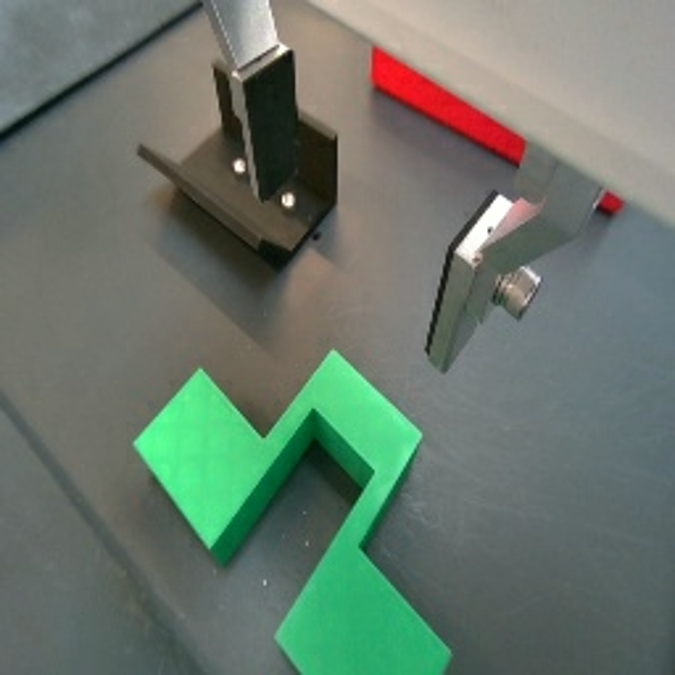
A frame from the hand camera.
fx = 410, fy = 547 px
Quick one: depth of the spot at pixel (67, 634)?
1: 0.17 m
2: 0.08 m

1

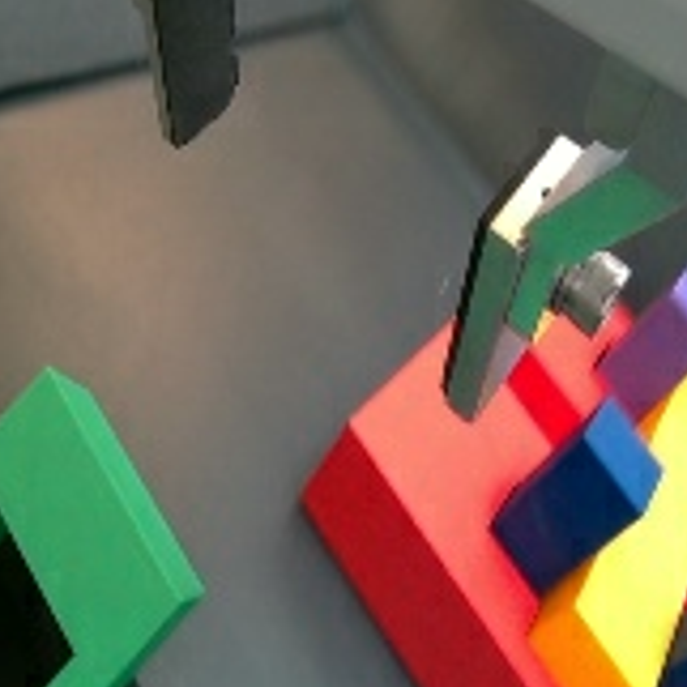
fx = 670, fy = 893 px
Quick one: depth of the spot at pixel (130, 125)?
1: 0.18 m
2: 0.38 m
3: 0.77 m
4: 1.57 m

2

